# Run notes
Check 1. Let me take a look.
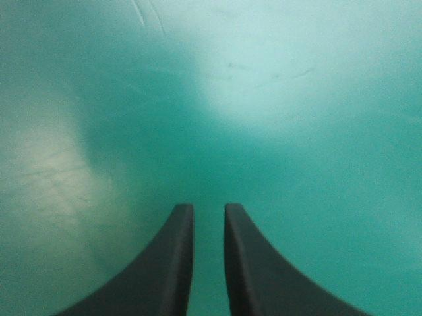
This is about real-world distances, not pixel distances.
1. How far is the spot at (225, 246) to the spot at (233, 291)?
1.8 centimetres
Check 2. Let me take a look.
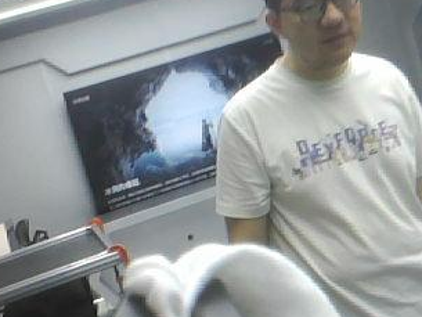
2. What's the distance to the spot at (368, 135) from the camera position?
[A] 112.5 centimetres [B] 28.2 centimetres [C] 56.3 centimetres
[A] 112.5 centimetres
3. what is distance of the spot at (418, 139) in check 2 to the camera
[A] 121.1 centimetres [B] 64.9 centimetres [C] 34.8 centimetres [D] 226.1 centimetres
[A] 121.1 centimetres
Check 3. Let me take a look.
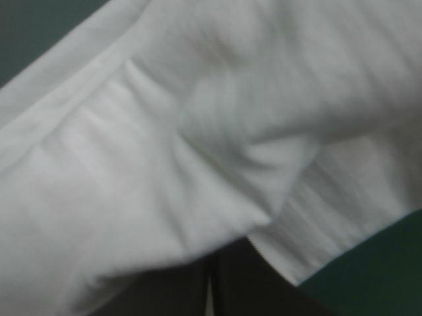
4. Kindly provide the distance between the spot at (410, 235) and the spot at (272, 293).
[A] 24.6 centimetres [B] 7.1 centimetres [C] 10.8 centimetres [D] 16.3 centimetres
[C] 10.8 centimetres
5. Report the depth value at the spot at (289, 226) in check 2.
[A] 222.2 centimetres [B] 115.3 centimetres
[B] 115.3 centimetres
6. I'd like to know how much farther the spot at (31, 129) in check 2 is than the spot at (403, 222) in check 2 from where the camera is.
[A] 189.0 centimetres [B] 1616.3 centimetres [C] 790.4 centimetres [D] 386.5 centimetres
[D] 386.5 centimetres
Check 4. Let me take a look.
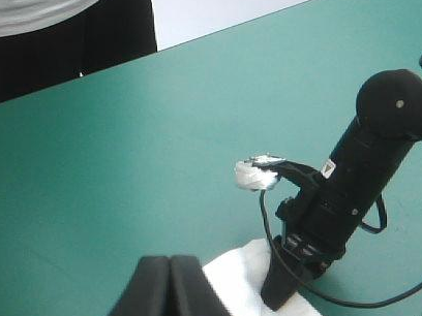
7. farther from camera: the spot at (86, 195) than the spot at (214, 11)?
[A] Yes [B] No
[B] No
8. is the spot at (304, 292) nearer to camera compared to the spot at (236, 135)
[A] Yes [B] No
[A] Yes
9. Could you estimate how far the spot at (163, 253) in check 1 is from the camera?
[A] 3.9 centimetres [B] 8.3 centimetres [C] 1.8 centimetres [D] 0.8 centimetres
[B] 8.3 centimetres
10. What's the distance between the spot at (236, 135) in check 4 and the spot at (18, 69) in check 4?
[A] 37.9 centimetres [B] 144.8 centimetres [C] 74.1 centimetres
[A] 37.9 centimetres
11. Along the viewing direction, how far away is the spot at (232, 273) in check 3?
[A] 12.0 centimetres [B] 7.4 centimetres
[B] 7.4 centimetres
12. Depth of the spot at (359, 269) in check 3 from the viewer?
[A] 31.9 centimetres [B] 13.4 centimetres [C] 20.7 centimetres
[B] 13.4 centimetres
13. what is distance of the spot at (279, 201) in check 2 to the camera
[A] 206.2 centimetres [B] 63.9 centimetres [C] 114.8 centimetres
[C] 114.8 centimetres
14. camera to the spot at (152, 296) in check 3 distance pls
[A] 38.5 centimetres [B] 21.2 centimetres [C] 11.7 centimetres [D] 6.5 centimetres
[D] 6.5 centimetres
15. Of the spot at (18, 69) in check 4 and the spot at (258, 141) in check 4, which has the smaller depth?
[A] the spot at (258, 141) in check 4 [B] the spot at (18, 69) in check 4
[A] the spot at (258, 141) in check 4
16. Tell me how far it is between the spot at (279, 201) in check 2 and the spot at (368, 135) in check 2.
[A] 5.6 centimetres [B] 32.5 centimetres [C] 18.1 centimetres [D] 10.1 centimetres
[C] 18.1 centimetres
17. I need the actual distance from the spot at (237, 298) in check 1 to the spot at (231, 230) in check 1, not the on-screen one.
1.8 centimetres
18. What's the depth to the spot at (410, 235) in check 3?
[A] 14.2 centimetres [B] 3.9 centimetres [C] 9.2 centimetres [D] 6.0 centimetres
[A] 14.2 centimetres
